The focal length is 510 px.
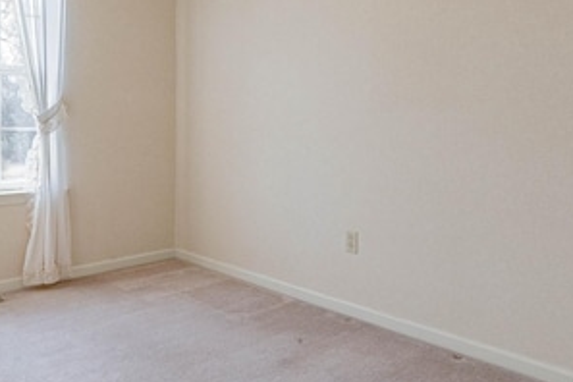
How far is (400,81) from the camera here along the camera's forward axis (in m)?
2.78

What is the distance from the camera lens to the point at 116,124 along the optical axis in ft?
12.2

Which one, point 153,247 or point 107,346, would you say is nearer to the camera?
point 107,346

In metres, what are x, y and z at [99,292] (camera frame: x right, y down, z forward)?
(-1.26, 0.66, 3.35)

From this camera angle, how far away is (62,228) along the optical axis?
342 cm

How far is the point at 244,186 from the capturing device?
12.1 ft

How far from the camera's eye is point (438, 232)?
9.01 ft

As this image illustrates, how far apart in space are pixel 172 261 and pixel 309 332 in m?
1.66

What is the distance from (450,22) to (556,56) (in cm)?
51

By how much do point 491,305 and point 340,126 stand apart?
3.94ft

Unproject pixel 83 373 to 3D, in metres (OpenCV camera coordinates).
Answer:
(-0.92, 0.81, 2.30)

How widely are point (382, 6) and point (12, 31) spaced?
2.39 m

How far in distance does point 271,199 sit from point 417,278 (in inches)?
43.5

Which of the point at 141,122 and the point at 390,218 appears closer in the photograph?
the point at 390,218

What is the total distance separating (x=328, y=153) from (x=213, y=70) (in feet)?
4.15

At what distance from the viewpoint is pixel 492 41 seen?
8.03ft

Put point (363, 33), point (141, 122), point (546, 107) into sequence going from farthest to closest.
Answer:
point (141, 122) > point (363, 33) > point (546, 107)

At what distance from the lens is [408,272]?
114 inches

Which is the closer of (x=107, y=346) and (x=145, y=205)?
(x=107, y=346)

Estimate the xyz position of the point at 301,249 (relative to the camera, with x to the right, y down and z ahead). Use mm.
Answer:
(76, 357, 3365)

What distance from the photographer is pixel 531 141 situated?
7.90 ft

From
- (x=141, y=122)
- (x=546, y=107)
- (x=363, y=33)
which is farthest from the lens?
(x=141, y=122)

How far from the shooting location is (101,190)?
3697 mm
